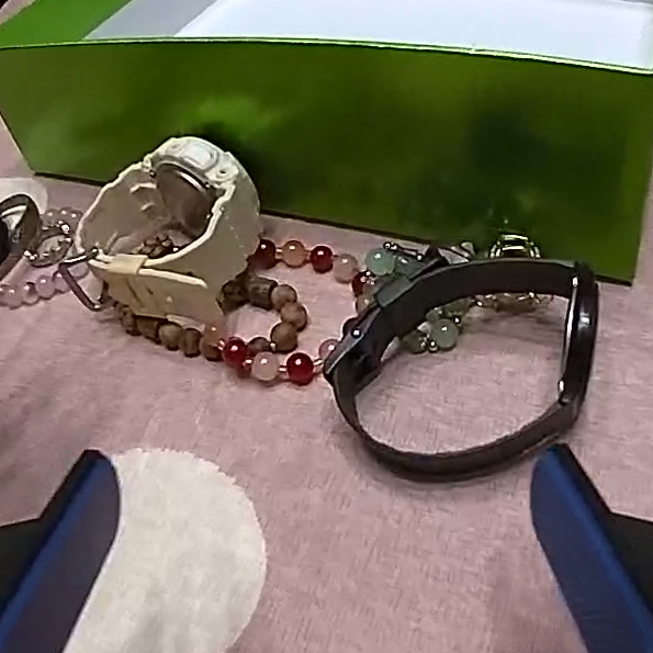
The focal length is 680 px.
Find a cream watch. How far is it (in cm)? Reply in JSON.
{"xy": [186, 189], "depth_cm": 22.5}
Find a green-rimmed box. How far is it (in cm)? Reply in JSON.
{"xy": [436, 55], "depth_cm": 16.6}
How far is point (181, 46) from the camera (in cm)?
20.2
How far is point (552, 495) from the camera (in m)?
0.103
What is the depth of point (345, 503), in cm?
16.6
